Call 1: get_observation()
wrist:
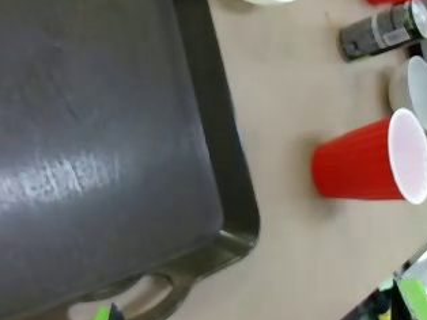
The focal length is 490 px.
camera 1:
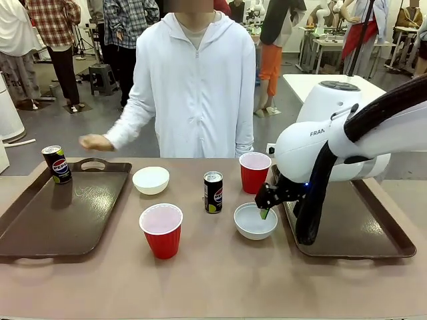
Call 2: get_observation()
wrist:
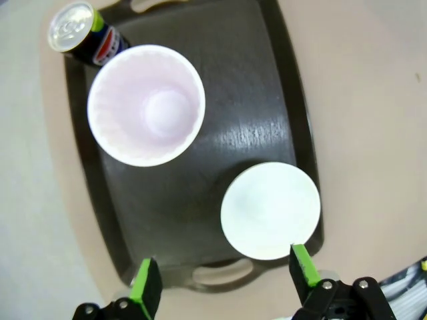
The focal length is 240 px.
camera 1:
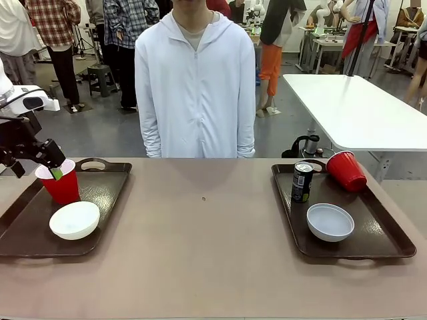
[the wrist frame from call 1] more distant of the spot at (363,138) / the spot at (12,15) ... The spot at (363,138)
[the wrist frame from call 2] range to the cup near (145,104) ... 266 millimeters
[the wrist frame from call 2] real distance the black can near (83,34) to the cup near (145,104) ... 118 millimeters
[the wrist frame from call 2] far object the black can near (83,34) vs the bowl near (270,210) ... The bowl
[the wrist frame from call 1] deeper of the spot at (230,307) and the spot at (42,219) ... The spot at (230,307)
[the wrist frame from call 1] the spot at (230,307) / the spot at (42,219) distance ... 190 millimeters
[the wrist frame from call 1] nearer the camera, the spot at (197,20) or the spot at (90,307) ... The spot at (90,307)
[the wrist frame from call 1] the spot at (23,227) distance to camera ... 316 millimeters
